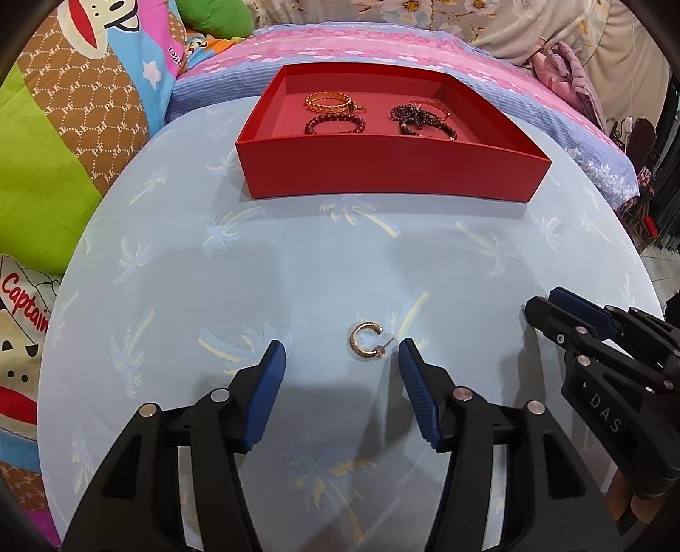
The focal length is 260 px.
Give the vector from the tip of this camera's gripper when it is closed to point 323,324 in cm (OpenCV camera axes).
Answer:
(-0.8, -1.0, 0.1)

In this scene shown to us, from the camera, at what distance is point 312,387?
0.375 feet

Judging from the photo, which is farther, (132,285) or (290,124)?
(290,124)

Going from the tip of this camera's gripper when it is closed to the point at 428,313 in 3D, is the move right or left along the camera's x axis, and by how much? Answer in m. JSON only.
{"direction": "right", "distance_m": 0.048}

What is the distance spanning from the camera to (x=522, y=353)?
0.395 ft

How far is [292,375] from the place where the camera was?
117 millimetres

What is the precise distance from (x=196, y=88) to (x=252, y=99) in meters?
0.140

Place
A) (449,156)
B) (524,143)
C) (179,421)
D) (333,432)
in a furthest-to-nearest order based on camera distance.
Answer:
(524,143) > (449,156) > (333,432) > (179,421)

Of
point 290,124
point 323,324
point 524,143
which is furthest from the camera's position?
point 290,124

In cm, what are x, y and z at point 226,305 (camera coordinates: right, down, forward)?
(-6.3, 1.7, 13.5)

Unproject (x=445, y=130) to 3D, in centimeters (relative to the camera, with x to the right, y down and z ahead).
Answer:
(11.8, -16.3, 24.4)

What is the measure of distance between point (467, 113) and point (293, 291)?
1.000 ft

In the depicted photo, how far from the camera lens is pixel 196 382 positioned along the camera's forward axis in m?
0.112

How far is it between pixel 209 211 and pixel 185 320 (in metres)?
0.087

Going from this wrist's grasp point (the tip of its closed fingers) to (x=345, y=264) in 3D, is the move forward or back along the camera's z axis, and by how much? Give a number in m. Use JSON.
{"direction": "forward", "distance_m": 0.020}

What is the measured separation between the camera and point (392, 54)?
0.373m

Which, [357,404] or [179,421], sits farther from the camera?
[357,404]

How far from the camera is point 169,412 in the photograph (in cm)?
6.7

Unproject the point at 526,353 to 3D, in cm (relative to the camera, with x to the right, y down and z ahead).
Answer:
(10.9, 4.6, 12.0)

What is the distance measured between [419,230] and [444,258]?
2.5 cm

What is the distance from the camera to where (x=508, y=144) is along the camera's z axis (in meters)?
0.196

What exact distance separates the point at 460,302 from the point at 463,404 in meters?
0.080

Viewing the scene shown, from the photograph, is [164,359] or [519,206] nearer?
[164,359]

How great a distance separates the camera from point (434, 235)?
16.3 centimetres

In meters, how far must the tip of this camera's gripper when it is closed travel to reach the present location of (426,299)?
0.053

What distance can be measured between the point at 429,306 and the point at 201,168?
22.5 centimetres

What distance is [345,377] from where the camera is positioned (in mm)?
117
